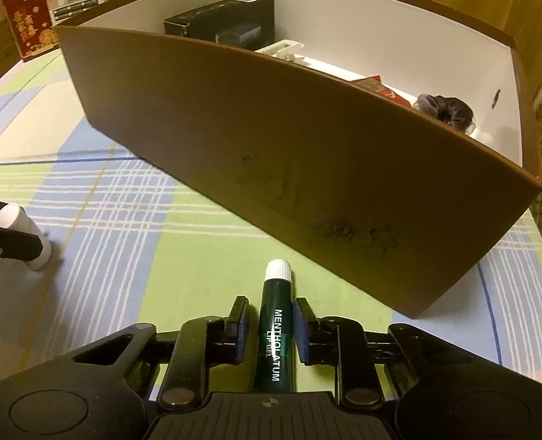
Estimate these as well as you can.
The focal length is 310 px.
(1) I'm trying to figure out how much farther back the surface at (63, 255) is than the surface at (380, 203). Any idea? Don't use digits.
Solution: Three inches
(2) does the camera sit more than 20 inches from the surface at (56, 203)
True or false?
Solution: False
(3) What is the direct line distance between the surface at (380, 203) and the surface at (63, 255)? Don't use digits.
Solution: Eight inches
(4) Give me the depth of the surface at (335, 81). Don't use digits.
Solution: Four inches
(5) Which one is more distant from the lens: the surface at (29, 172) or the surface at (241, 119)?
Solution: The surface at (29, 172)
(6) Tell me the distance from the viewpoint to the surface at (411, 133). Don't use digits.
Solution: Four inches
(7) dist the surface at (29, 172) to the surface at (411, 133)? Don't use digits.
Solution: Thirteen inches
